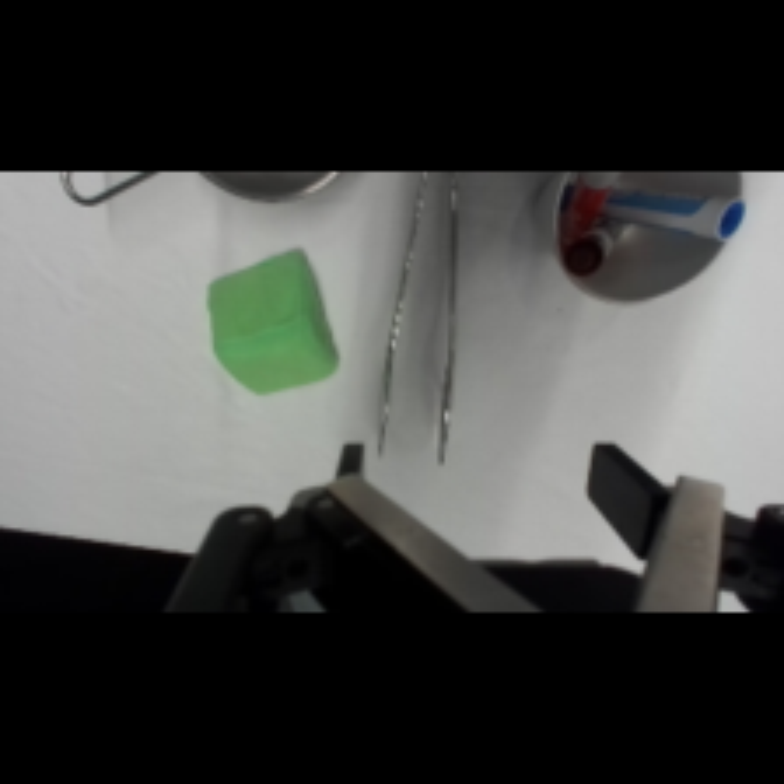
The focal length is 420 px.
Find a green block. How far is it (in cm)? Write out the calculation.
Location: (271, 320)
Edges: (253, 267), (284, 386)
Apparent size = √((284 − 253)² + (386 − 267)²) = 123 px
Actual size ≈ 9.7 cm
Depth = focal length × actual size ÷ apparent size = 420 × 9.7 ÷ 123 = 33.1 cm
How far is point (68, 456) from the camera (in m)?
0.416
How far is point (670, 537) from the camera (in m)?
0.088
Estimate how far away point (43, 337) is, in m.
0.373
